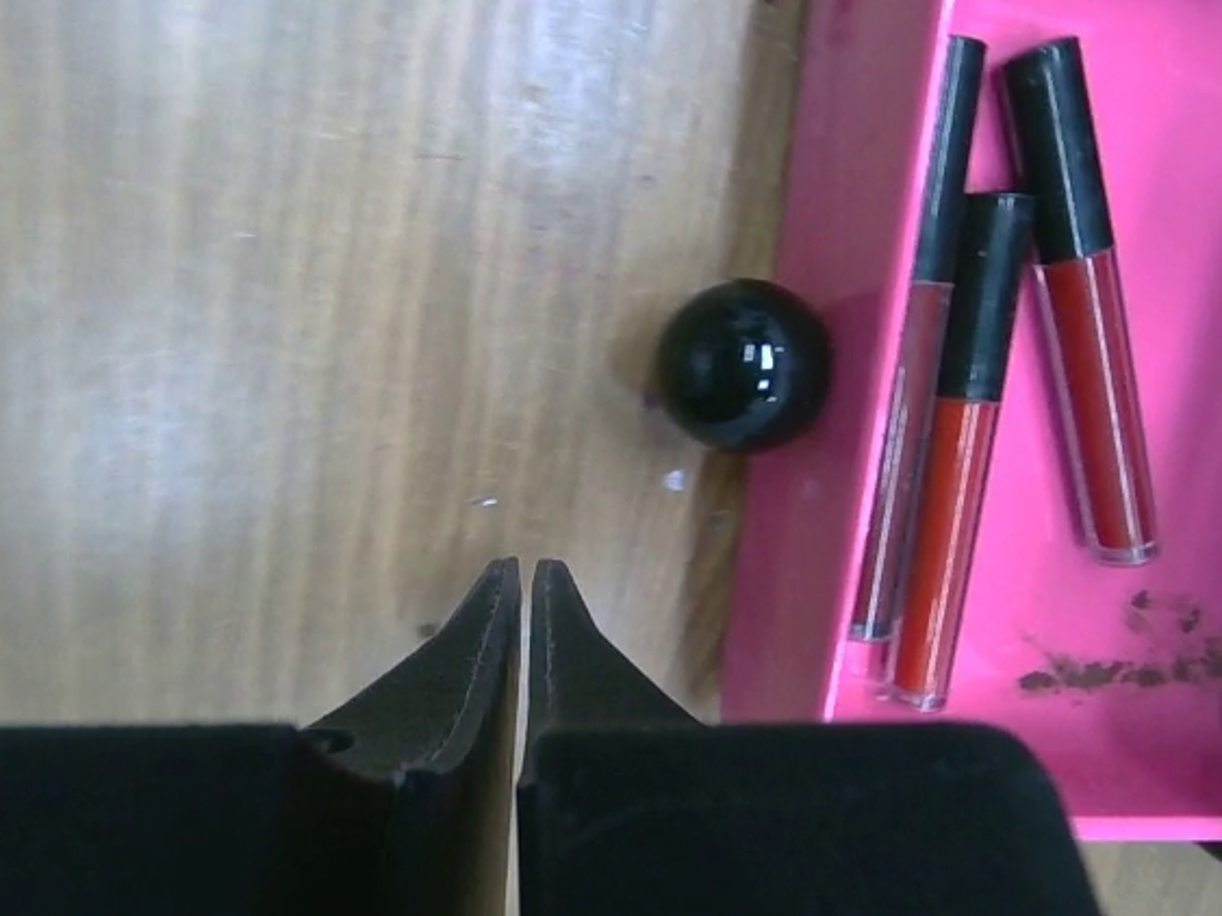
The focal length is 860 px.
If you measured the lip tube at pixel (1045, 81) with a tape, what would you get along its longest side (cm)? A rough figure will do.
10 cm
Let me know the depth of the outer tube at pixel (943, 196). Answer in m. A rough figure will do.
0.14 m
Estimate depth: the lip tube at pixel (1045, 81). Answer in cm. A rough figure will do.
15 cm
